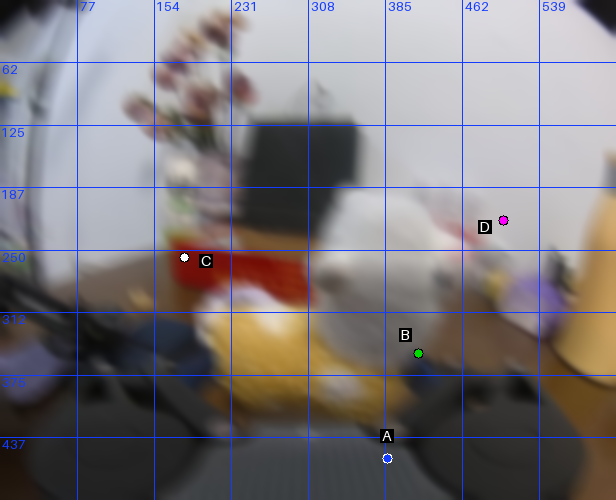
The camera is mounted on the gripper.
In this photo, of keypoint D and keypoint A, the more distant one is keypoint D.
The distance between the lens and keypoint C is 41 centimetres.
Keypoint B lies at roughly 11 centimetres from the camera.
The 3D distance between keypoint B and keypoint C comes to 39 centimetres.
